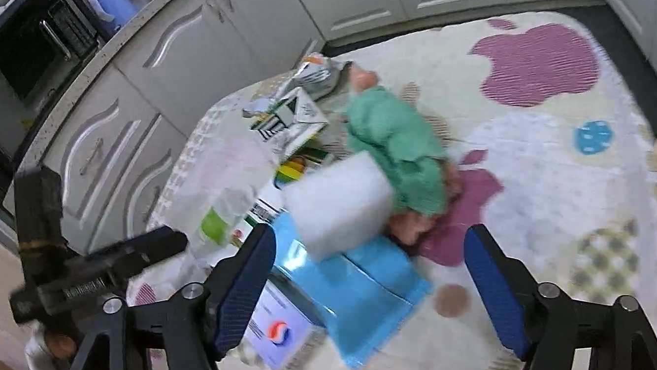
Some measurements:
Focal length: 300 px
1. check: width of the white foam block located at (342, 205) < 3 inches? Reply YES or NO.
YES
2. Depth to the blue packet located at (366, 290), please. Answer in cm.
16.0 centimetres
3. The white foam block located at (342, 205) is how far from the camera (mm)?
159 millimetres
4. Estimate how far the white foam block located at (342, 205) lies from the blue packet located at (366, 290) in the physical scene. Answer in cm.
5.2 centimetres
